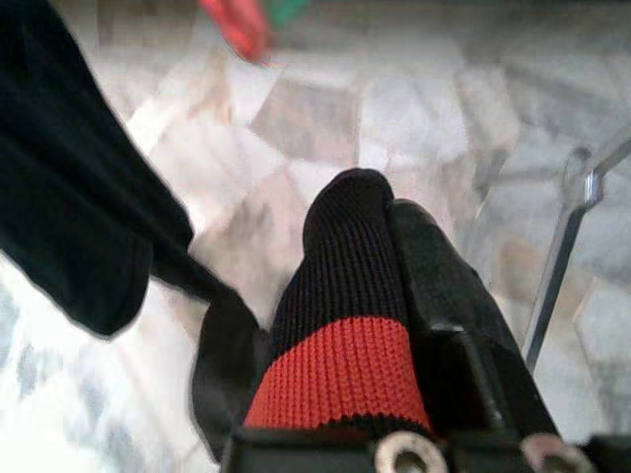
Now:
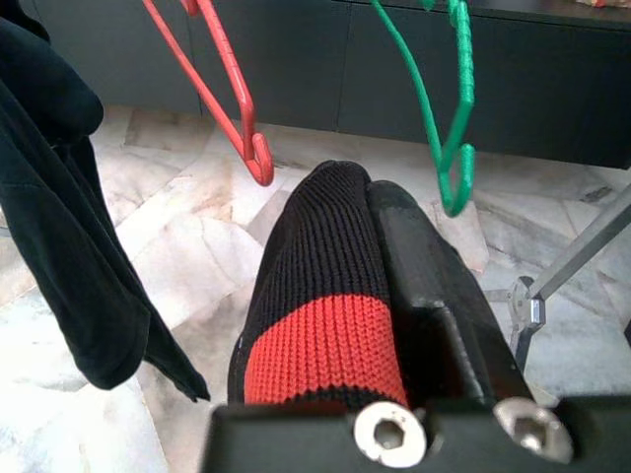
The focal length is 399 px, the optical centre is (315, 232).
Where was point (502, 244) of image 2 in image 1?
[536, 117]
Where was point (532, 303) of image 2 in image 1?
[589, 178]
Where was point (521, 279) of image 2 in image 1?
[574, 154]
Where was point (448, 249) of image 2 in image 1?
on the gripper
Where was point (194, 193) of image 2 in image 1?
[188, 95]
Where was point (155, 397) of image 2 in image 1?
[185, 310]
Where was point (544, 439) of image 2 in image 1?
on the gripper
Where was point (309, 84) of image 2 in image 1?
out of view
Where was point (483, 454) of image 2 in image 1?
on the gripper
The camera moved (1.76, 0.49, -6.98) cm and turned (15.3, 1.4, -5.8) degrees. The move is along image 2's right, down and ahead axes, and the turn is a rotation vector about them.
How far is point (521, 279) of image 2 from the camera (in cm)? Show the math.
Match in image 1: (574, 154)
Lens distortion: small
With the camera's turn undone = (574, 154) rotated by (-15.3, -1.4, 5.8) degrees = (560, 287)
Shift in x = 560 - 521 = 39 px
Pixels from centre = 560 - 315 = 245 px
Depth = (focal length * move right - pixels from centre * move ahead) / shift = (399 * 1.76 - 245 * (-6.98)) / 39 = (702.24 - (-1710.1)) / 39 = 2412.34 / 39 = 61.9 cm
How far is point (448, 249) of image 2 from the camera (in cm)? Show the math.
Match in image 1: it moves with the camera, so can't triangulate
Depth by eye ~ 7.2 cm
